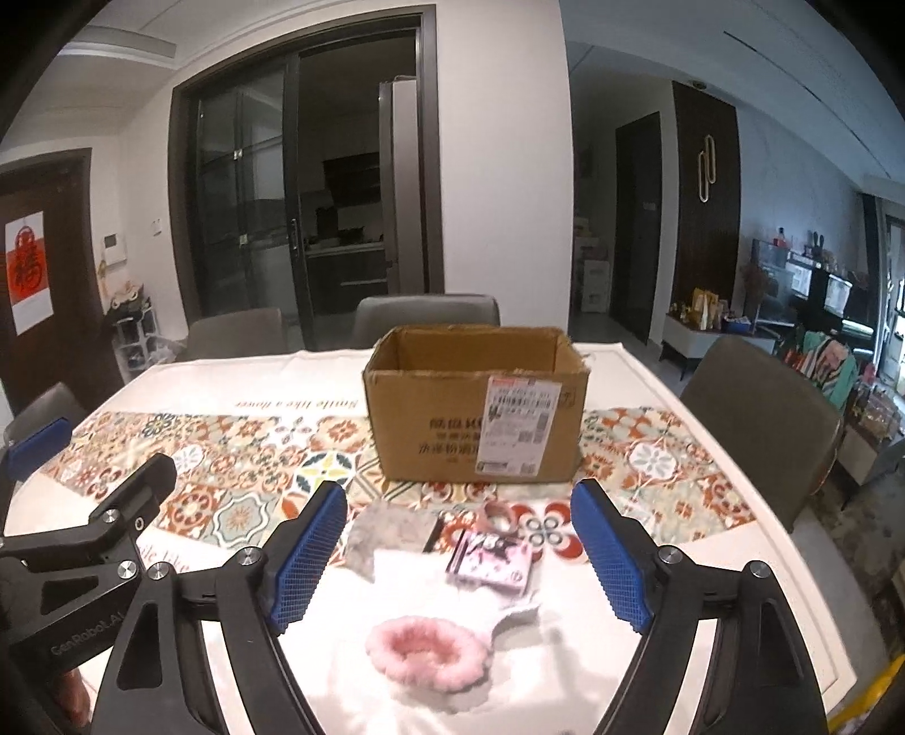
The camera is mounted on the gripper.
Which would leave less of the scene visible when the robot holds it up to its camera, the cardboard box at (463,404) or the pink tissue pack?
Answer: the cardboard box
Suppose the robot's fingers can barely span the pink tissue pack. Would they span the cardboard box at (463,404)?
Answer: no
